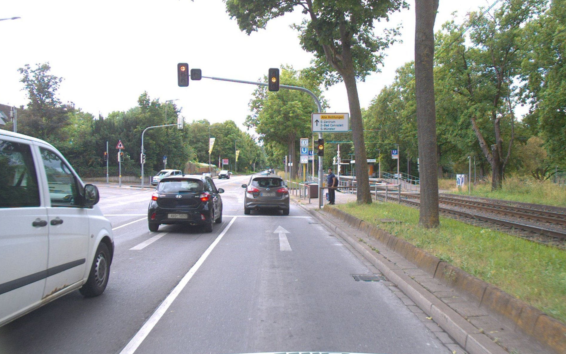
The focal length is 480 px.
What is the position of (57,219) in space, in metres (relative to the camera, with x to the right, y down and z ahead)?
(-2.23, 0.40, 4.78)

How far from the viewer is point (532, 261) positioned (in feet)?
21.9

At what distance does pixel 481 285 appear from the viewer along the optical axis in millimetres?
5283

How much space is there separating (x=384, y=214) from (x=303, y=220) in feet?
11.5

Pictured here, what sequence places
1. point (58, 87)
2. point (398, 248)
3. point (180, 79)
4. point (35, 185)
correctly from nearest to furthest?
point (35, 185) → point (398, 248) → point (180, 79) → point (58, 87)

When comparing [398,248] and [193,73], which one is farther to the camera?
[193,73]

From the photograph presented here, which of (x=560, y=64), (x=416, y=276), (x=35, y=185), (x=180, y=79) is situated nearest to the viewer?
(x=35, y=185)

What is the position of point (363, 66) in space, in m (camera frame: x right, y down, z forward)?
(3.13, -4.09, 18.63)

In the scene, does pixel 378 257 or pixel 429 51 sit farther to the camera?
pixel 429 51

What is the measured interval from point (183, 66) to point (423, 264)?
17721 millimetres

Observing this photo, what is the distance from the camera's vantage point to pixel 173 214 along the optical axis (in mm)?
12407

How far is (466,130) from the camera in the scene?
3708 centimetres

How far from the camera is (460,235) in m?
8.58

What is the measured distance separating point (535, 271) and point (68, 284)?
527 cm

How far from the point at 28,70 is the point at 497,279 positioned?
188 feet

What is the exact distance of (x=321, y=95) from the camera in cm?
5340

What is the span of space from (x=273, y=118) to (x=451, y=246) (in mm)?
43746

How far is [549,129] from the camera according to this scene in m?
31.6

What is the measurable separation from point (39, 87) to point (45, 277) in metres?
54.3

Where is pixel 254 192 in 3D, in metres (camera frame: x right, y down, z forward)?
(-1.05, 0.54, 17.59)

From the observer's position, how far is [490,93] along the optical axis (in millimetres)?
37940

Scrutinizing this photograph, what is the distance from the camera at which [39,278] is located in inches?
173

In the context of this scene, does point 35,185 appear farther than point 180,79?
No
